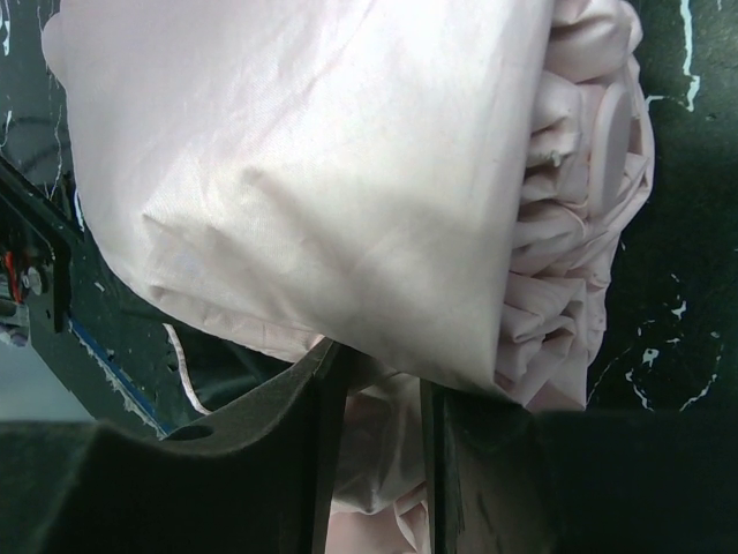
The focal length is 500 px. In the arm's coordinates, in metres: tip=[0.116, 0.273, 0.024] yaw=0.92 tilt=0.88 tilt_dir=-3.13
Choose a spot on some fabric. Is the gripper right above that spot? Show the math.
Fabric: at (364, 164)
Going straight down, the gripper lands at: (409, 329)
Error right in the image ≈ 0.036 m (measured parallel to the ground, though from here the point appears left of the landing spot)
Error up in the image ≈ 0.050 m
Image right, in the arm's axes = (cos(yaw), sin(yaw)) = (cos(0.92), sin(0.92)) = (0.606, 0.796)
Image up, in the arm's axes = (-sin(yaw), cos(yaw)) = (-0.796, 0.606)
Move = error right * image right + error up * image up = 0.036 * (0.606, 0.796) + 0.050 * (-0.796, 0.606) = (-0.018, 0.059) m
New position = tip + move = (0.116, 0.273) + (-0.018, 0.059) = (0.098, 0.332) m
Length of the move = sqrt((-0.018)^2 + 0.059^2) = 0.062 m
Lined up (within 0.02 m)? 0.062 >= 0.02, so no
